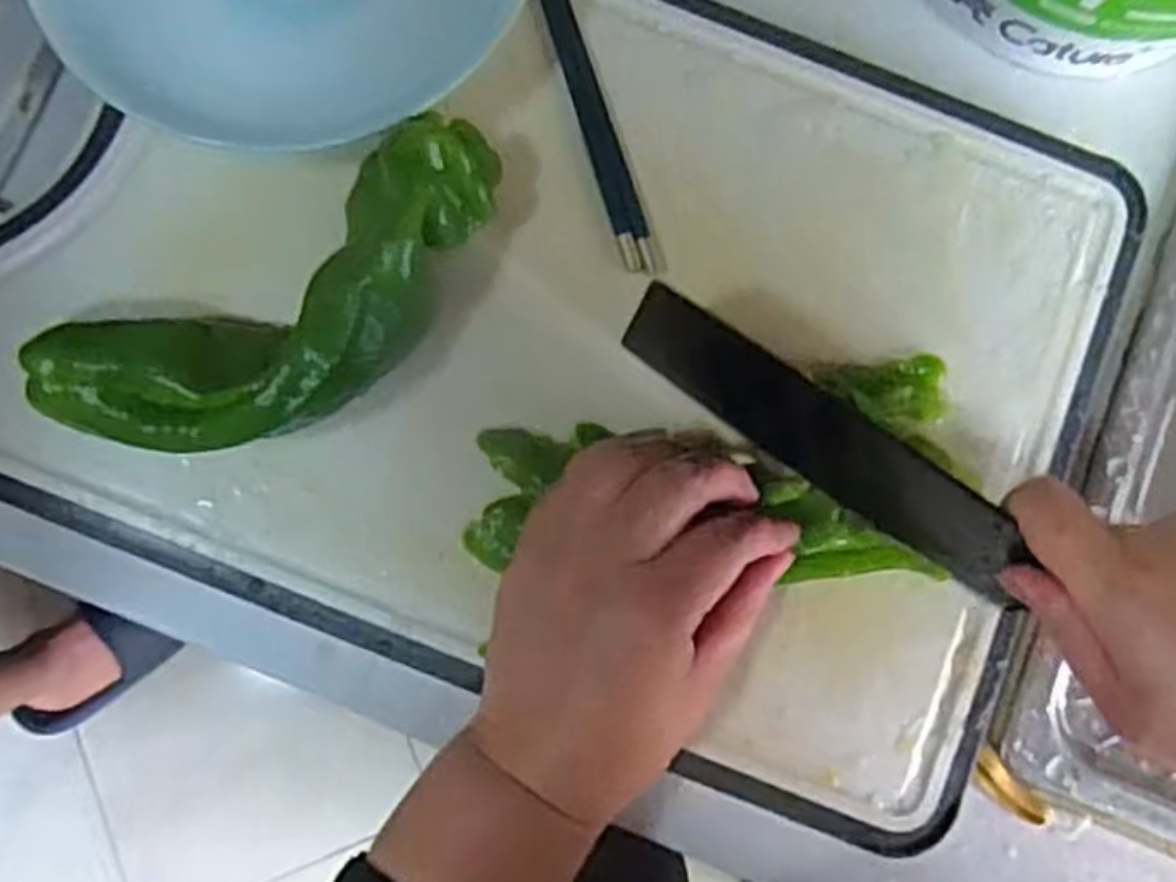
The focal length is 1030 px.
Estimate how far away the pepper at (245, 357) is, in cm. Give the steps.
Edge pixels: (53, 422), (502, 161)
Actual span ≈ 19.3 cm
Span in pixels = √((502 - 53)² + (422 - 161)²) = 519 px
Depth = focal length × actual span / span in pixels = 1030 × 19.3 / 519 = 38.3 cm
